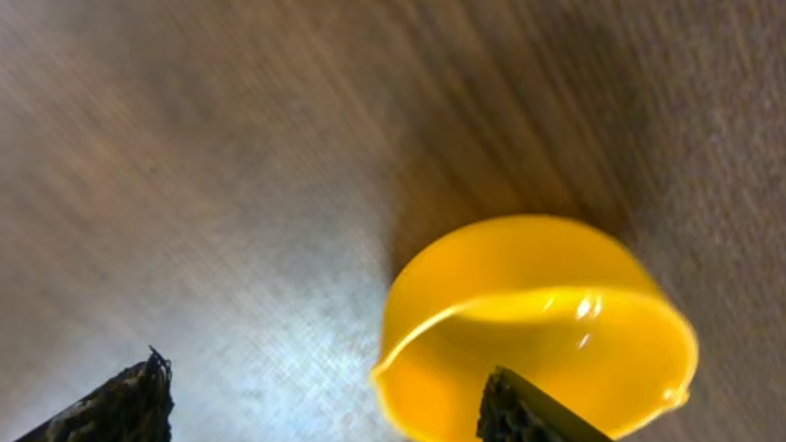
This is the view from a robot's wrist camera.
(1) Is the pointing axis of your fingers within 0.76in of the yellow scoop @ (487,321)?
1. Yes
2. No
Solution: 2
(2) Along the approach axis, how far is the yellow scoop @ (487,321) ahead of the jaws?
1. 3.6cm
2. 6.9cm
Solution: 1
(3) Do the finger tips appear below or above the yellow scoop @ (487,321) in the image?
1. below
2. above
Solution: 1
